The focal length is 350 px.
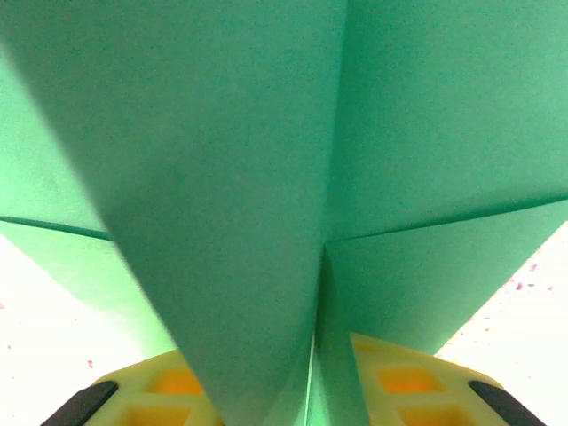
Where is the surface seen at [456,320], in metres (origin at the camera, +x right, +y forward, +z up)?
(0.043, 0.087, -0.026)

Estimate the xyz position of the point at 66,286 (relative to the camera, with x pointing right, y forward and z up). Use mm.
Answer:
(-56, 88, -18)

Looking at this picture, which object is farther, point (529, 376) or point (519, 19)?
point (529, 376)

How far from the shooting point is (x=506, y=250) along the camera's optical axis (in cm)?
8.0

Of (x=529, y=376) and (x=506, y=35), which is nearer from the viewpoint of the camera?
(x=506, y=35)

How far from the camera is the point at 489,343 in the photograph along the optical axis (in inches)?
3.52

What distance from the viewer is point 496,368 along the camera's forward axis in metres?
0.092

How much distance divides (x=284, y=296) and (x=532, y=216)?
0.191 ft

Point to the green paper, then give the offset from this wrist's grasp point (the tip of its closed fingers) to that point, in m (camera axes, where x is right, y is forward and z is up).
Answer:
(266,161), offset (-0.005, -0.033, 0.044)

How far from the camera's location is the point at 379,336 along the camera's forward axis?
0.087 metres

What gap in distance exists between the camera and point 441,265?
81 millimetres

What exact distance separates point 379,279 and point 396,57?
0.048m

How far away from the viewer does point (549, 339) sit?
0.289 feet

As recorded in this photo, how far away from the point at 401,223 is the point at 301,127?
3.3cm

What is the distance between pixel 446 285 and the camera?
0.083 meters

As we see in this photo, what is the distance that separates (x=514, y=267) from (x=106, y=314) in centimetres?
10.3

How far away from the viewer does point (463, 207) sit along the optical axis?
3.02 inches
